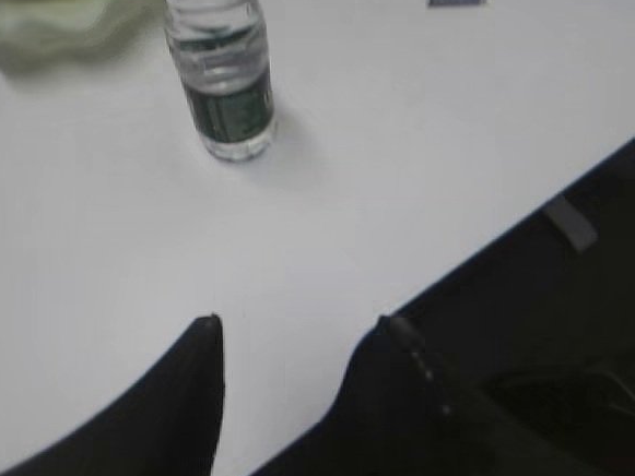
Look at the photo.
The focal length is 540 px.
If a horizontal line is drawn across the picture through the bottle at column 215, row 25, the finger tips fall below it.
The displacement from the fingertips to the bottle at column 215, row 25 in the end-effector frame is 1.6 in to the left, 2.5 in up and 7.9 in forward.
